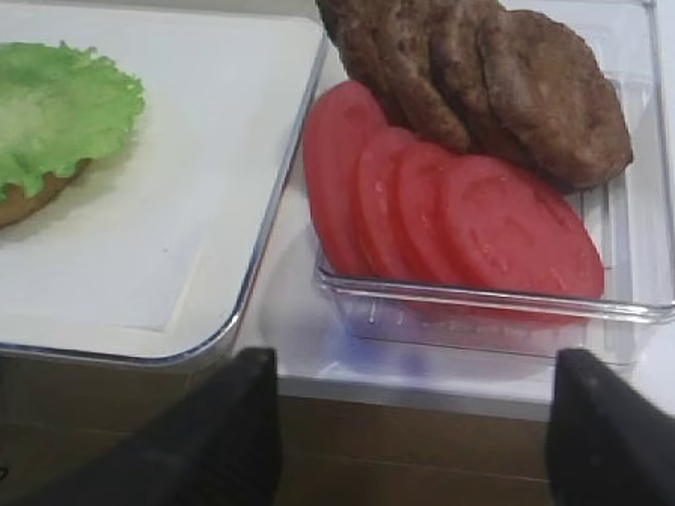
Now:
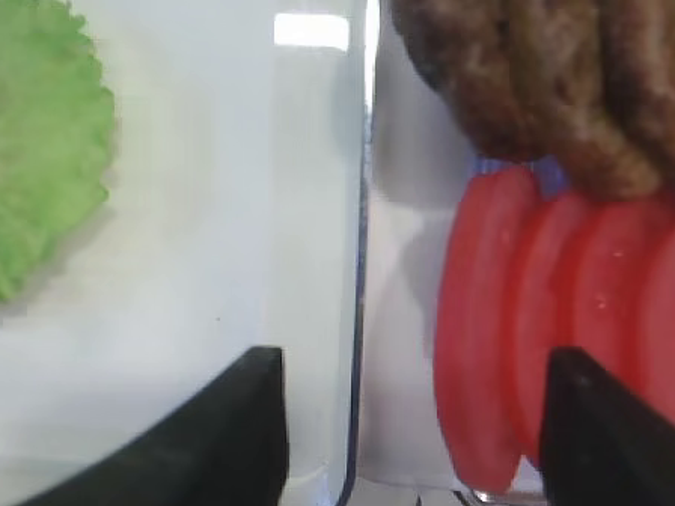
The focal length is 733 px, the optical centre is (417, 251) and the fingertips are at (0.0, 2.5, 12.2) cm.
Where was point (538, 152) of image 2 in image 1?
[392, 100]
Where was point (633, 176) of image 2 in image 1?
[448, 120]
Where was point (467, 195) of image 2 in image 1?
[328, 92]
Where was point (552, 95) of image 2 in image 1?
[396, 50]
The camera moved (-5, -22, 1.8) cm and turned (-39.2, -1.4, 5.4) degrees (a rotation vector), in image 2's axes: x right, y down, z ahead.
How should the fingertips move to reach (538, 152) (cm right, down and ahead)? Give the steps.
Same point in image 1: (392, 100)
Lens distortion: small
Corrected for the turn = (392, 100) rotated by (39.2, 1.4, -5.4) degrees = (347, -642)
Parallax in y = -642 - 152 = -794 px
Pixels from centre = -642 - 251 = -893 px
Depth = (focal length * move down - pixels from centre * move ahead) / parallax = (733 * (-22) - (-893) * 1.8) / (-794) = (-16126 - (-1607.4)) / (-794) = -14518.6 / (-794) = 18.3 cm
Right of the camera = (x - centre x) * depth / focal length = (538 - 417) * 18.3 / 733 = 3.0 cm
Down from the camera = (y - centre y) * depth / focal length = (152 - 251) * 18.3 / 733 = -2.5 cm
From the fingertips = (right, down, depth) - fingertips = (3.0, -2.5, 18.3) - (0.0, 2.5, 12.2) = (3.0, -5.0, 6.1) cm
Would closing now pinch that exact spot? no
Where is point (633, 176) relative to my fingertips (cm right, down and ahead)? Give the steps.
Same point in image 1: (448, 120)
Lens distortion: small
Corrected for the turn = (448, 120) rotated by (39.2, 1.4, -5.4) degrees = (436, -608)
Parallax in y = -608 - 176 = -784 px
Pixels from centre = -608 - 251 = -859 px
Depth = (focal length * move down - pixels from centre * move ahead) / parallax = (733 * (-22) - (-859) * 1.8) / (-784) = (-16126 - (-1546.2)) / (-784) = -14579.8 / (-784) = 18.6 cm
Right of the camera = (x - centre x) * depth / focal length = (633 - 417) * 18.6 / 733 = 5.5 cm
Down from the camera = (y - centre y) * depth / focal length = (176 - 251) * 18.6 / 733 = -1.9 cm
From the fingertips = (right, down, depth) - fingertips = (5.5, -1.9, 18.6) - (0.0, 2.5, 12.2) = (5.5, -4.4, 6.4) cm
Would closing now pinch that exact spot? no
